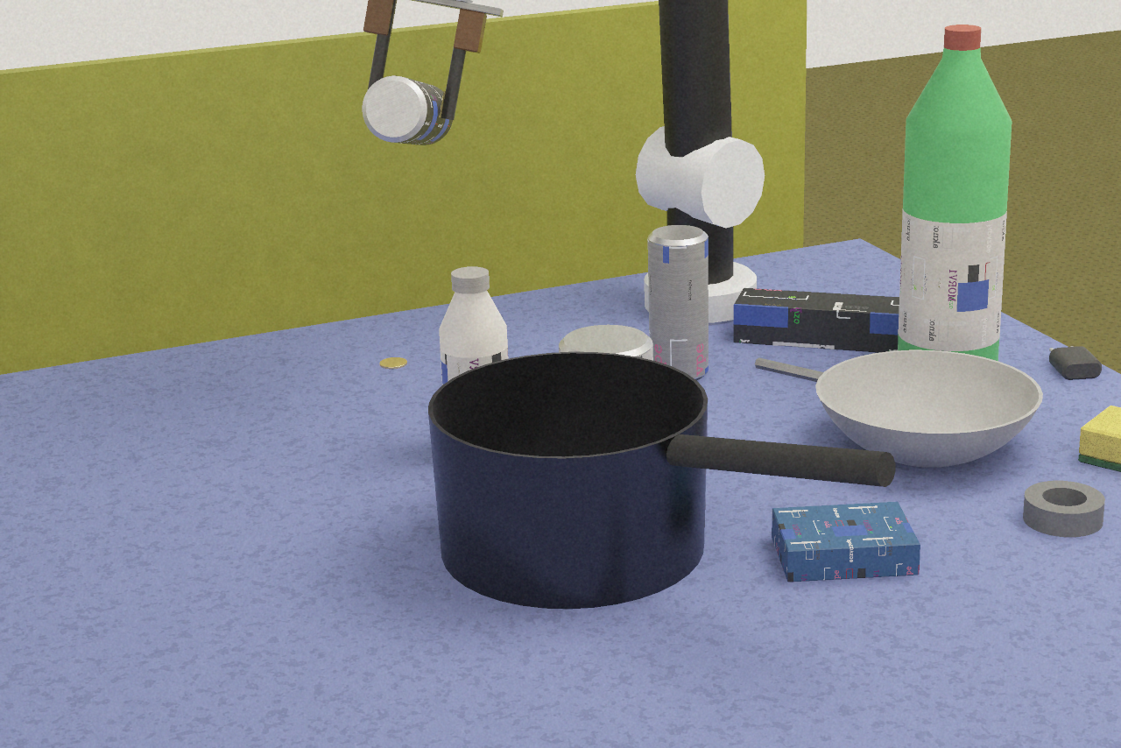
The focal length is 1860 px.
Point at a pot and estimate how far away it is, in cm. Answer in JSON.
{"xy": [592, 501], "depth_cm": 125.1}
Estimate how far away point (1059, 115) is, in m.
5.924
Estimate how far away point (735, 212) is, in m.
1.780
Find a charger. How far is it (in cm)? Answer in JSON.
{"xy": [1075, 363], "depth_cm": 163.5}
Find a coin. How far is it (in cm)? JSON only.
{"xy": [393, 363], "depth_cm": 173.0}
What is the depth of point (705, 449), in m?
1.242
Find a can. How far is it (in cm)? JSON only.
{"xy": [679, 298], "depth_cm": 163.2}
